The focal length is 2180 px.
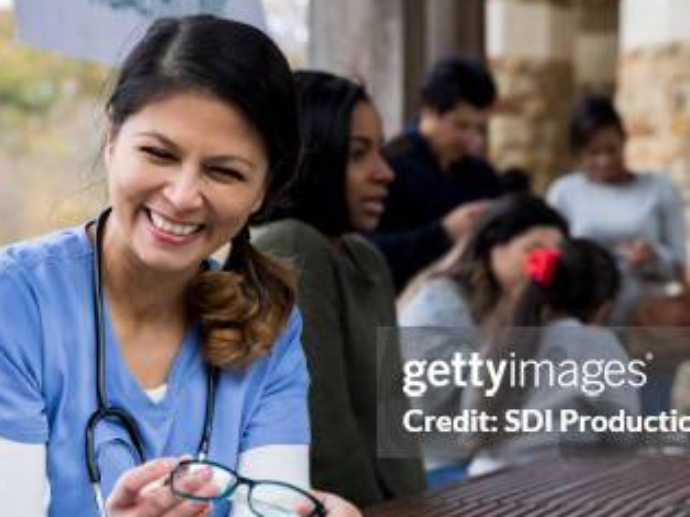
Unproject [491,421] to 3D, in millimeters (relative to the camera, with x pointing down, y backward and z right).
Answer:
(308, -4138, 277)

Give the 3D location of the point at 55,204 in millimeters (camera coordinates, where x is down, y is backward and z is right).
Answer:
(-69, -2780, -370)

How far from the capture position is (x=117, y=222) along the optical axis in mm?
2439

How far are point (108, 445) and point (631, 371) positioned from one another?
2086 mm

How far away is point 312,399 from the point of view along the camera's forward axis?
354cm

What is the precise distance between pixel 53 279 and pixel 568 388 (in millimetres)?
1883

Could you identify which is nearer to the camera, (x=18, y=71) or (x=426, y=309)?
(x=426, y=309)

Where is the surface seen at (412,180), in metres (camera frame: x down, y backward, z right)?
(-0.21, -5.89, 0.18)

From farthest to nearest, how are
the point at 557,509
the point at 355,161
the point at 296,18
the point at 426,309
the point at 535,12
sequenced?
the point at 296,18 → the point at 535,12 → the point at 426,309 → the point at 355,161 → the point at 557,509

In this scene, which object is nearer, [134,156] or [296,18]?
[134,156]

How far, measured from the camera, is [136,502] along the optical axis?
1.94m

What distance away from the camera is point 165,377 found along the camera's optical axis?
2.38 meters

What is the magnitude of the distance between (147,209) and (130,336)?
145mm

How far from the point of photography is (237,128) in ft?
8.14

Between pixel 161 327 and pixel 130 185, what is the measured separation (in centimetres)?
16

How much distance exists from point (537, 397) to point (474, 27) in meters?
3.62

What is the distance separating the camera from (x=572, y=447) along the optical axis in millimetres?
4125

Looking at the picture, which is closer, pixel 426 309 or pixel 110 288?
pixel 110 288

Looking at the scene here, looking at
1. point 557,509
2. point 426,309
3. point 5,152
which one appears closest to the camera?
point 557,509

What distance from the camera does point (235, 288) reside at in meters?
2.47

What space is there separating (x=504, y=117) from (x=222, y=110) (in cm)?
1128

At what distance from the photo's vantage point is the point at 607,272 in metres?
4.84

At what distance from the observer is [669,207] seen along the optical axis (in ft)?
26.3
